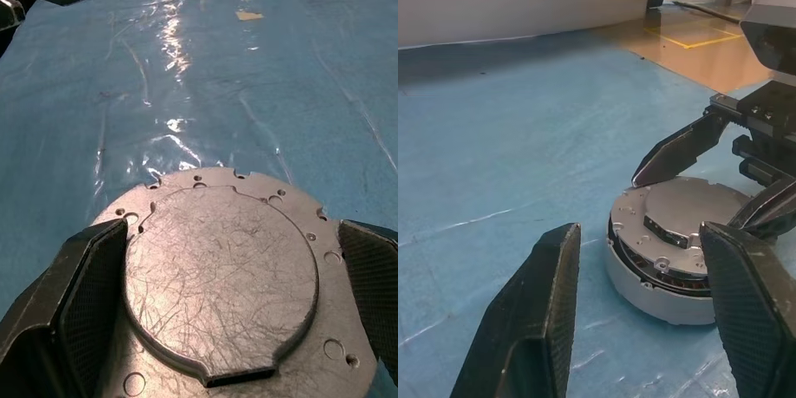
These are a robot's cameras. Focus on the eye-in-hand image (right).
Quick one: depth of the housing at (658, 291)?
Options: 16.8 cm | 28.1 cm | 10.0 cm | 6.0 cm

16.8 cm

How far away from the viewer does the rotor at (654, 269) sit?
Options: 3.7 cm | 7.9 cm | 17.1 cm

17.1 cm

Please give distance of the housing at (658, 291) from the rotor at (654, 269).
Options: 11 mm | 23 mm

11 mm

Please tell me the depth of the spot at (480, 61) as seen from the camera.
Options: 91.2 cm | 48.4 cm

48.4 cm

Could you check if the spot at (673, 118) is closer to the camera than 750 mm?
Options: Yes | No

Yes

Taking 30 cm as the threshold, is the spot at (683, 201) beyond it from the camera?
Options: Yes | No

No

